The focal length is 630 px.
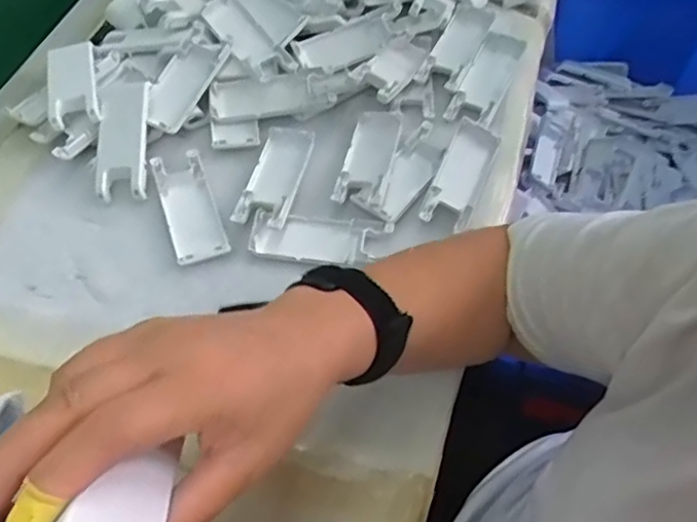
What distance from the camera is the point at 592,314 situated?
319mm

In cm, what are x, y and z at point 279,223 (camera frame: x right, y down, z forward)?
(-5.2, -2.8, 47.5)

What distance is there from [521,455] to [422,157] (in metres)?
0.257

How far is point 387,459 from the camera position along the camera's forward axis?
1.316ft

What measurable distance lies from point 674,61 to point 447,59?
425mm

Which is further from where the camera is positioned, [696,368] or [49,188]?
[49,188]

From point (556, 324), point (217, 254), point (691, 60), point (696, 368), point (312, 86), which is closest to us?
point (696, 368)

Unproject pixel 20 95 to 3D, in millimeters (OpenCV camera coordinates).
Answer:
(-288, -145, 556)

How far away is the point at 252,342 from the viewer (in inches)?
10.62

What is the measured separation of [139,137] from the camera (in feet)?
1.642

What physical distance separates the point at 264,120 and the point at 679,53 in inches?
22.47

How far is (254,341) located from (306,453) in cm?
15.4

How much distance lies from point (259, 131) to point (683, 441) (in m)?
0.390

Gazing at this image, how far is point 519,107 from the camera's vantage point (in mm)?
591

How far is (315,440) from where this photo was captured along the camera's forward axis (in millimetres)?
399

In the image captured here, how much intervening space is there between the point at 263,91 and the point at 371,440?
30.1cm

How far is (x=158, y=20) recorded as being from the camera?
0.561 metres

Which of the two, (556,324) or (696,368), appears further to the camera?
(556,324)

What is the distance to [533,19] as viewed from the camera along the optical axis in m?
0.604

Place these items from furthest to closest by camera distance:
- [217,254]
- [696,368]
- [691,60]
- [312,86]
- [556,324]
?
[691,60]
[312,86]
[217,254]
[556,324]
[696,368]

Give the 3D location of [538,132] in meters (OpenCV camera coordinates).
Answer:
(0.238, -0.162, 0.797)

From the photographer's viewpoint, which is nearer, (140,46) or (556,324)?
(556,324)

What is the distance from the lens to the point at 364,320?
0.314 m
